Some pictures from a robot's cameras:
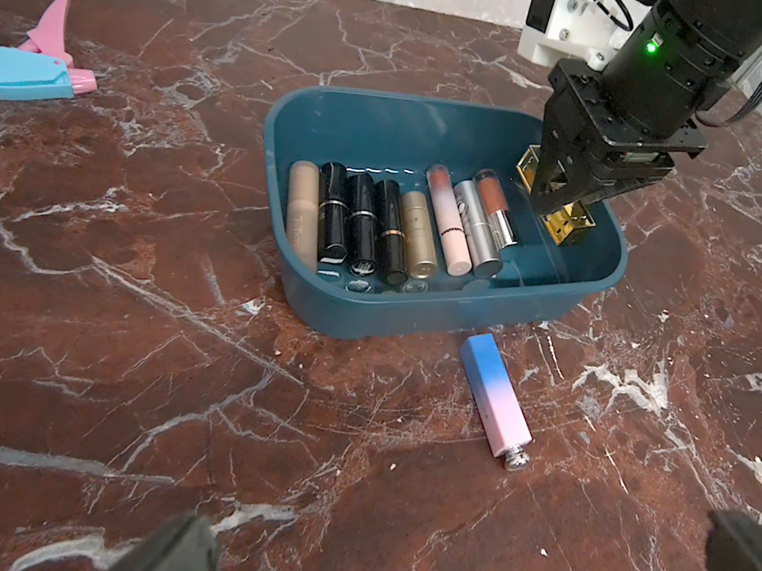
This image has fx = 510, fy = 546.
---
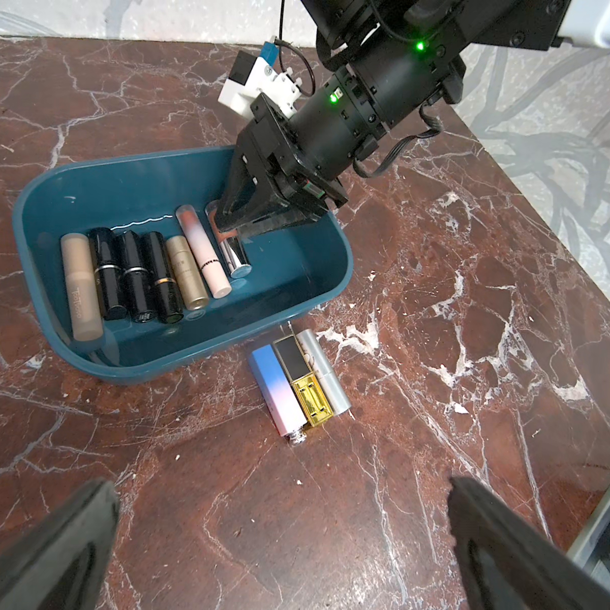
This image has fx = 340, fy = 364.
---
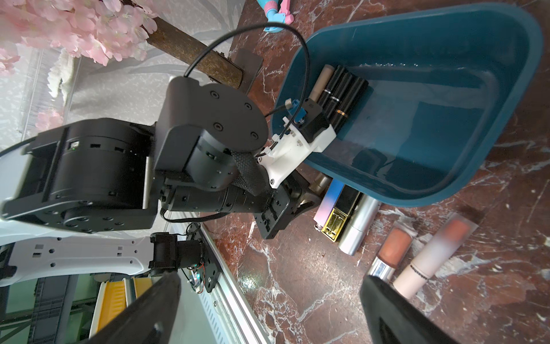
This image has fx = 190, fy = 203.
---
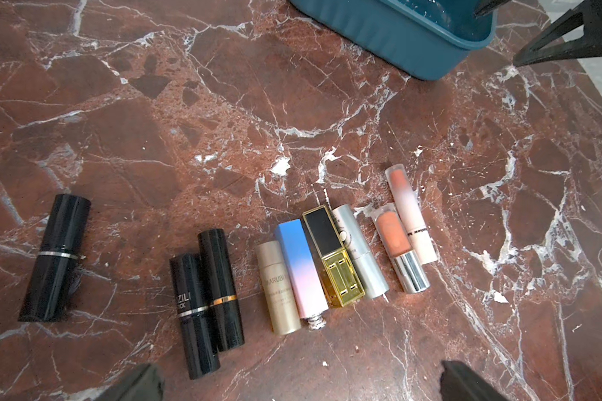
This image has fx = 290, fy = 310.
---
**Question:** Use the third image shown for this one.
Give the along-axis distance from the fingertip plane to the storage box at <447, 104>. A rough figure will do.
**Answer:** ~15 centimetres

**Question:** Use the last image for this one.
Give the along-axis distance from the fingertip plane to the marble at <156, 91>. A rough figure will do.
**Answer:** ~21 centimetres

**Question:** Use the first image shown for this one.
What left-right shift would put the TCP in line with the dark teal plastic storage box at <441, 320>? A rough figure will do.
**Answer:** left by 1 centimetre

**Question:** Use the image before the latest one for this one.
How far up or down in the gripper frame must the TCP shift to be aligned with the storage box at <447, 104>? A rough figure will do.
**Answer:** up by 6 centimetres

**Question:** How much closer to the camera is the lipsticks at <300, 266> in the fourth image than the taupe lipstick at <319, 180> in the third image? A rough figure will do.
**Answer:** 7 centimetres

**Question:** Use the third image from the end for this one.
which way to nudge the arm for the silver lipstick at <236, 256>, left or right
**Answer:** left

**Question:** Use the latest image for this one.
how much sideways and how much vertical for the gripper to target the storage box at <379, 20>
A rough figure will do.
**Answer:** right by 8 centimetres / up by 12 centimetres

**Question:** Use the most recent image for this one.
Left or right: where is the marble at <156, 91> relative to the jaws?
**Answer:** left

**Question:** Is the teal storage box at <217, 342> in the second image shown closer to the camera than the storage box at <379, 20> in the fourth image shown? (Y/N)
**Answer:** Y

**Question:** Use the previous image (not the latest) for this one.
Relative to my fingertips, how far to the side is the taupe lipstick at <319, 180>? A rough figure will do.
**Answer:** right by 7 centimetres

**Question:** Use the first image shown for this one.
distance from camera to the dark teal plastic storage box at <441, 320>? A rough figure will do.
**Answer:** ~32 centimetres

